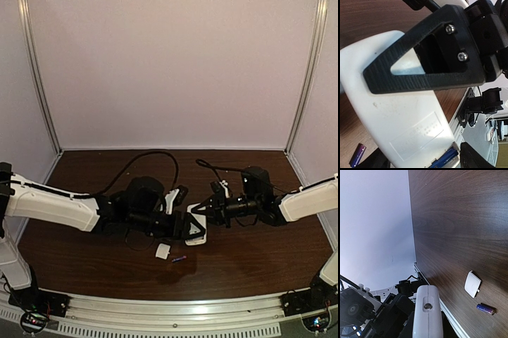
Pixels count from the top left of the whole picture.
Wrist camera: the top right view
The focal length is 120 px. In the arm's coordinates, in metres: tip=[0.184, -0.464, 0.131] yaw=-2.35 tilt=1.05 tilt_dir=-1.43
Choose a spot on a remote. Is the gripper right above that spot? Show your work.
Remote: at (407, 119)
Where the gripper would land: (425, 148)
Offset right in the image ≈ -0.031 m
Offset up in the image ≈ 0.024 m
Image right, in the arm's axes = (cos(yaw), sin(yaw)) = (cos(-2.35), sin(-2.35)) = (-0.703, -0.711)
Image up, in the arm's axes = (-sin(yaw), cos(yaw)) = (0.711, -0.703)
Move = offset right × image right + offset up × image up = -0.031 × (-0.703, -0.711) + 0.024 × (0.711, -0.703) = (0.039, 0.005) m
Target = tip + move = (0.184, -0.464) + (0.039, 0.005) = (0.223, -0.459) m
Length of the move = √(0.039² + 0.005²) = 0.039 m
Lined up (within 0.02 m)? 0.039 ≥ 0.02, so no
